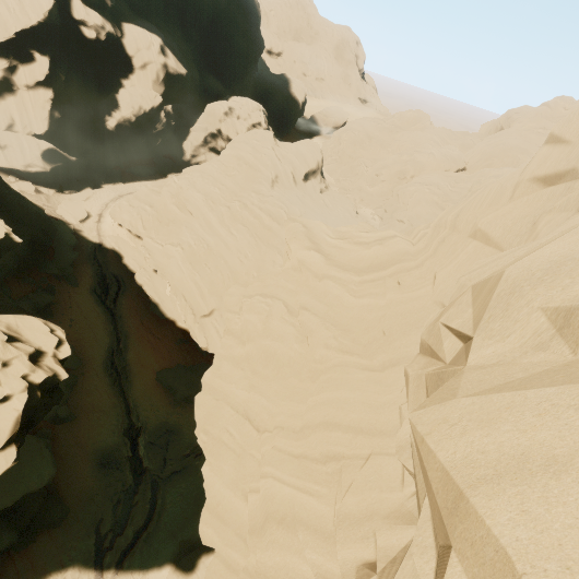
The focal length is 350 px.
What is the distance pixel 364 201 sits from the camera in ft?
219

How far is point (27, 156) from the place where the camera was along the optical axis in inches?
1687

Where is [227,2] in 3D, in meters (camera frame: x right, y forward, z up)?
(-11.48, 66.99, 52.93)

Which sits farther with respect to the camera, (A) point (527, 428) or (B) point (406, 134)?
(B) point (406, 134)

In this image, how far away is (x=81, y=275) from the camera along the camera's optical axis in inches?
1462

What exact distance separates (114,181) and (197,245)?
26886 millimetres

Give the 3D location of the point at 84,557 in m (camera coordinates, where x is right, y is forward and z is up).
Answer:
(-13.75, 22.61, -18.02)

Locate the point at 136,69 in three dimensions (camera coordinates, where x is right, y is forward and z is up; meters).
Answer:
(-21.76, 50.69, 31.02)

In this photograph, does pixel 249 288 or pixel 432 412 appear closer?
pixel 432 412

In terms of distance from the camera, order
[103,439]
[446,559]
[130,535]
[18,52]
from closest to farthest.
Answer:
[446,559] → [130,535] → [103,439] → [18,52]

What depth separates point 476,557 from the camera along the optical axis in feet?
5.87

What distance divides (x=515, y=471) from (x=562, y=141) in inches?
332

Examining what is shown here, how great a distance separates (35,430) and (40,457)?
5452 mm

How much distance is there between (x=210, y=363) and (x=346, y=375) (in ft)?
90.3

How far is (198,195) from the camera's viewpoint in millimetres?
38908

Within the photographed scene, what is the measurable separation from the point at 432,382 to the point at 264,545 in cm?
691

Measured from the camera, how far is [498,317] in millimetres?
3388

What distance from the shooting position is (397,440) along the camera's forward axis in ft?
17.2

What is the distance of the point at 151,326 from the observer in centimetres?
3652

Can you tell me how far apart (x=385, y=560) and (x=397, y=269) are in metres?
9.45

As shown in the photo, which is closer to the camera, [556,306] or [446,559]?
[446,559]

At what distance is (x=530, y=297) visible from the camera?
309cm

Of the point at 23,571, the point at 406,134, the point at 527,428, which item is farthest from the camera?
the point at 406,134
